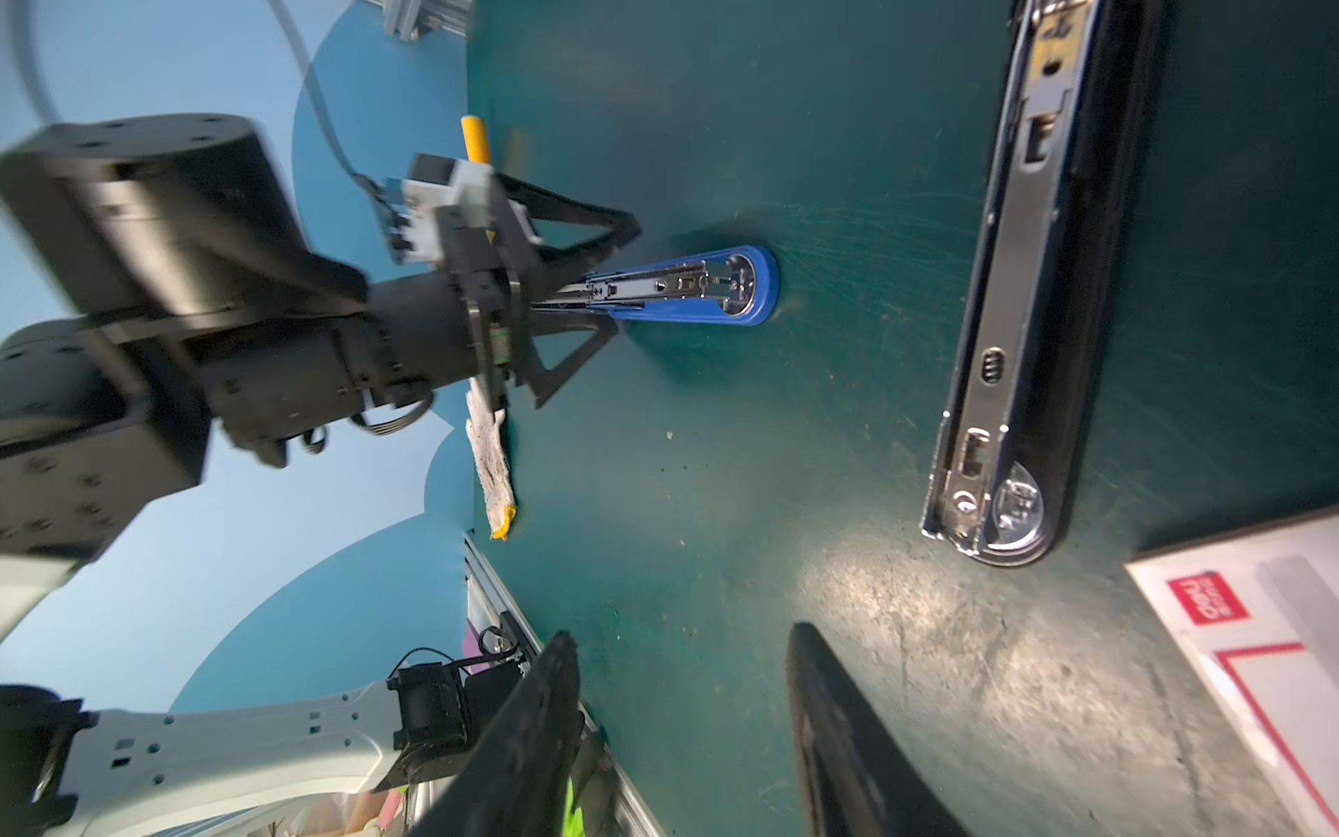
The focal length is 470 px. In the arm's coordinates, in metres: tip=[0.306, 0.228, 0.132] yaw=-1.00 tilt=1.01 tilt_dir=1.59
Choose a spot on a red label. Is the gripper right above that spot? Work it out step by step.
Red label: at (1206, 597)
Going straight down, the gripper lands at: (944, 531)
Error right in the image ≈ 0.062 m
Error up in the image ≈ 0.003 m
Image right, in the arm's axes = (cos(yaw), sin(yaw)) = (cos(-1.00), sin(-1.00)) = (0.540, -0.841)
Image up, in the arm's axes = (-sin(yaw), cos(yaw)) = (0.841, 0.540)
Move = error right × image right + error up × image up = 0.062 × (0.540, -0.841) + 0.003 × (0.841, 0.540) = (0.036, -0.051) m
New position = tip + move = (0.306, 0.228) + (0.036, -0.051) = (0.342, 0.177) m
Length of the move = √(0.036² + (-0.051)²) = 0.062 m
Lined up (within 0.02 m)? 0.062 ≥ 0.02, so no
